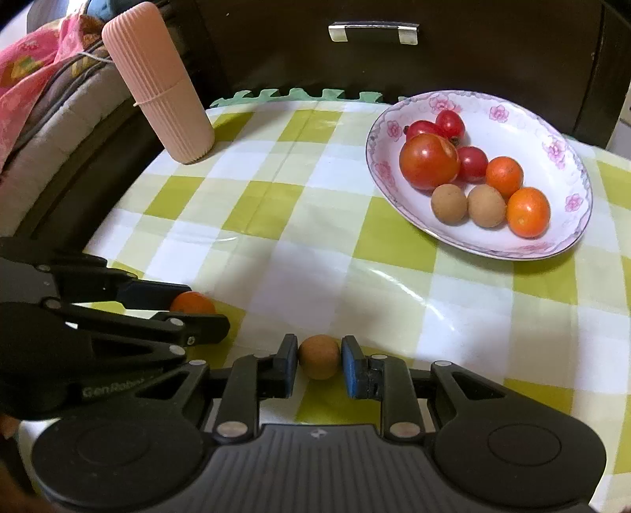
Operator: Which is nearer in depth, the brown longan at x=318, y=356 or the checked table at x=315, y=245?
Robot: The nearer one is the brown longan.
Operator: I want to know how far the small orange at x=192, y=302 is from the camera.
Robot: About 17.1 centimetres from the camera.
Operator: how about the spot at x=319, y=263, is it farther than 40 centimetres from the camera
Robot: No
